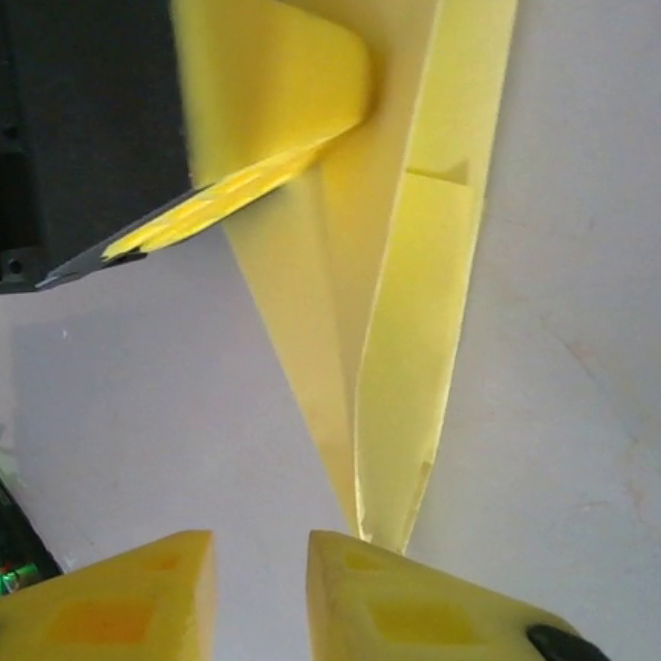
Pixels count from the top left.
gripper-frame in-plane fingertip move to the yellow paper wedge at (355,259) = 2.2 centimeters right; 2.8 centimeters up.
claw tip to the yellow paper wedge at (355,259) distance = 7.3 centimeters.
